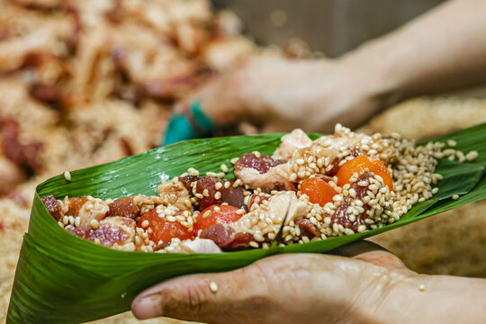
1. At what distance from the camera does the food filling mound at (268, 196) appear (m)? Answer in JSON.
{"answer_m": 0.311}
2. Looking at this picture, how long is the food filling mound at (268, 196) (m)? Answer in JSON.
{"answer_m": 0.190}
